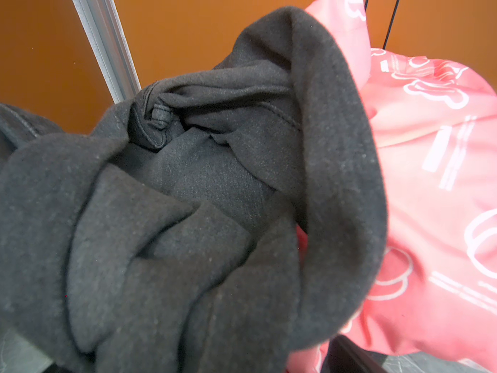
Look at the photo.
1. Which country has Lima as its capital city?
Peru
2. Is my hand nearer to the dark grey garment at (176, 224) or to the pink garment at (456, 205)?
the dark grey garment
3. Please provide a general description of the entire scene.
A bunched, dark grey piece of fabric fills much of the foreground. Behind it and to the right lies pink material printed with white designs. The background consists of orange-brown panels with a silver metallic strip at the upper left.
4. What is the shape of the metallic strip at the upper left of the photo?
The metallic strip is long, straight and narrow.
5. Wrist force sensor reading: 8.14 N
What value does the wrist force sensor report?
8.14 N
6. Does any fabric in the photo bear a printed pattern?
Yes, it does.
